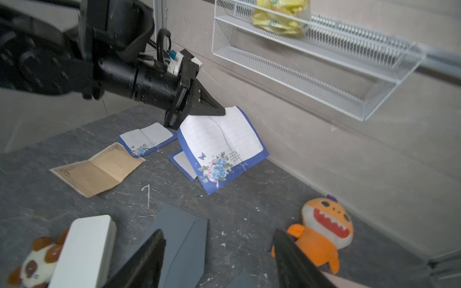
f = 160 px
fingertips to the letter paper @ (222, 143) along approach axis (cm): 18.0
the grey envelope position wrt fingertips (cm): 8.8 to the left / 27.0 down / 19.0 forward
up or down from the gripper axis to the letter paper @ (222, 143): down
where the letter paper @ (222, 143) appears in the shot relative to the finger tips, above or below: above
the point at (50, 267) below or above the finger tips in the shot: below
